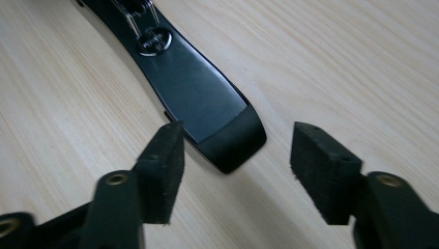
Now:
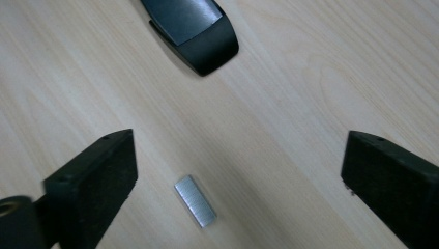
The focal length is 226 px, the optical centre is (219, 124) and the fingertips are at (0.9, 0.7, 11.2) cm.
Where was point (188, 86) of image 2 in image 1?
[212, 187]
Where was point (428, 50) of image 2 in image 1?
out of view
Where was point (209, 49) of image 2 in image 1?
[234, 144]
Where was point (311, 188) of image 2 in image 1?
out of view
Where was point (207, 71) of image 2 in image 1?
[231, 168]
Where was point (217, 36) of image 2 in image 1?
[242, 129]
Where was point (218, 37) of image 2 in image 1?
[243, 129]
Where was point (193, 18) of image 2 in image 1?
[214, 110]
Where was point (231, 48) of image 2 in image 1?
[257, 138]
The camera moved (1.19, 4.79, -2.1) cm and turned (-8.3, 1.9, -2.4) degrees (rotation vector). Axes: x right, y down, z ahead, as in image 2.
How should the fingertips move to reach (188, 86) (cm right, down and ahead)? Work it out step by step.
Match in image 1: (212, 187)
Lens distortion: small
Without the rotation = (212, 187) rotated by (8.3, -1.9, 2.4) degrees = (203, 152)
Shift in y = 152 - 86 = 66 px
Pixels from centre = 152 - 124 = 28 px
Depth = (focal length × move down - pixels from centre × move ahead) / shift = (226 × 4.79 - 28 × (-2.1)) / 66 = (1082.54 - (-58.8)) / 66 = 1141.34 / 66 = 17.3 cm
Right of the camera = (x - centre x) × depth / focal length = (188 - 219) × 17.3 / 226 = -2.4 cm
Down from the camera = (y - centre y) × depth / focal length = (86 - 124) × 17.3 / 226 = -2.9 cm
Offset = (right, down, depth) - fingertips = (-2.4, -2.9, 17.3) - (0.9, 0.7, 11.2) = (-3.3, -3.6, 6.1) cm
Would closing now pinch that exact spot? no
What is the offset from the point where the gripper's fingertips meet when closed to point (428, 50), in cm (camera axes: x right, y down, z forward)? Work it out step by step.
Match in image 1: out of view, so can't triangulate
Depth by eye ≈ 18.2 cm
Right of the camera ≈ 17.0 cm
Down from the camera ≈ -6.0 cm
Offset = (right, down, depth) - fingertips = (17.0, -6.0, 18.2) - (0.9, 0.7, 11.2) = (16.1, -6.7, 7.0) cm
Would closing now pinch that exact spot? no
